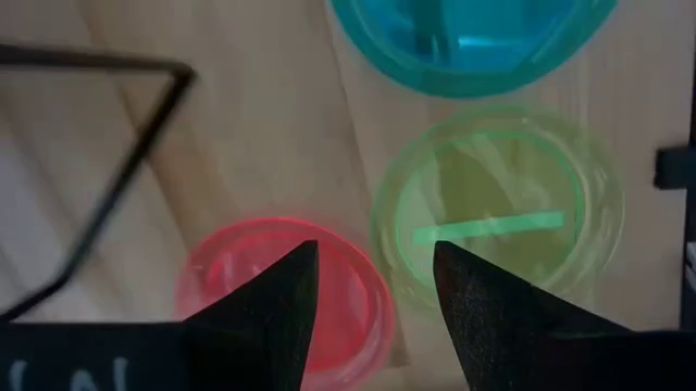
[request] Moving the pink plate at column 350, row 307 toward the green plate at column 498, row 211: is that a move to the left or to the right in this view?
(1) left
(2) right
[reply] 2
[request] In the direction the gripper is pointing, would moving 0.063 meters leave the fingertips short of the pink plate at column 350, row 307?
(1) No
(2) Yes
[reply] 2
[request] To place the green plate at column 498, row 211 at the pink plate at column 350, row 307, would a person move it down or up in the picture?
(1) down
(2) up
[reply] 1
